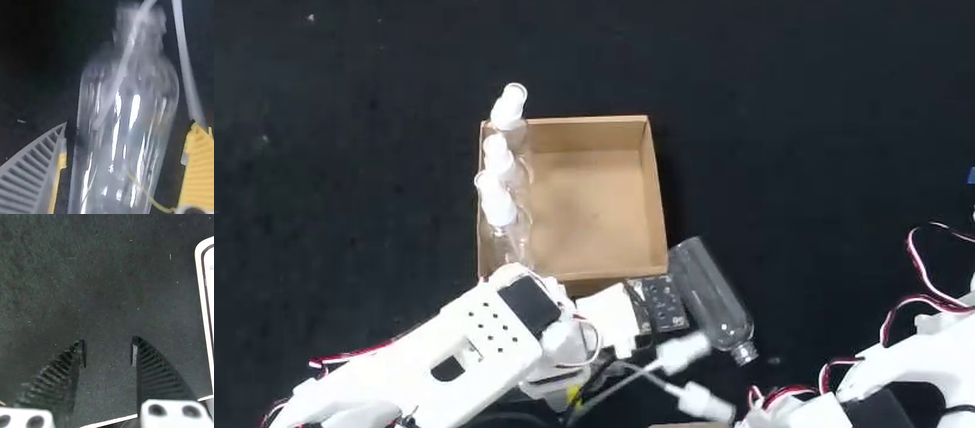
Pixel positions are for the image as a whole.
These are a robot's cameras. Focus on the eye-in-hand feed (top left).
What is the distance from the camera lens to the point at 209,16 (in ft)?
0.444

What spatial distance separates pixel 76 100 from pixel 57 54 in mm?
27

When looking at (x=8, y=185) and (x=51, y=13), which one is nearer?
(x=8, y=185)

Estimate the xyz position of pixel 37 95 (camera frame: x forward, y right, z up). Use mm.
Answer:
(155, -39, 6)

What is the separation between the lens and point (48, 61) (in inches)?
5.82

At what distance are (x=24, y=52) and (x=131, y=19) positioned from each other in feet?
0.193

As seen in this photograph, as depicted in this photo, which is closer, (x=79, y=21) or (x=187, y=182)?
(x=187, y=182)

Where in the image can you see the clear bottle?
[123,151]

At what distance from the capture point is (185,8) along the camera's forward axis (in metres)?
0.134

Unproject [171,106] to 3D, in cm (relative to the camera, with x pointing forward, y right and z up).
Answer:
(14.6, 3.4, 0.0)

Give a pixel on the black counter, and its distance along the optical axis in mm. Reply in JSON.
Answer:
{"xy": [34, 40], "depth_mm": 144}

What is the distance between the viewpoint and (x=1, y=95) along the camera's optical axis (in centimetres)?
15.6

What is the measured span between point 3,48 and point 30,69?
0.058 feet

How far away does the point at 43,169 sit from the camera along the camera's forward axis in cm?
10.1

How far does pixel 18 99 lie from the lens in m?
0.156

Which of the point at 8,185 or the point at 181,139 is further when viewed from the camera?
the point at 181,139

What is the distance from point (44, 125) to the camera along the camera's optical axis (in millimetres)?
162

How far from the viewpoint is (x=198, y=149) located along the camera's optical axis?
113mm
